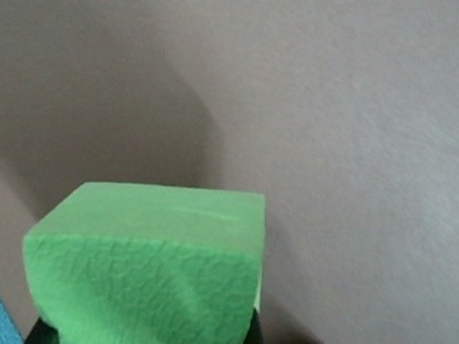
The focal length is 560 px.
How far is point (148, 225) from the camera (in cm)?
14.2
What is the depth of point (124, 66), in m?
0.213
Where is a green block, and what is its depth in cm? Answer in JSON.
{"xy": [144, 272], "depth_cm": 13.3}
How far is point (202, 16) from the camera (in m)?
0.205
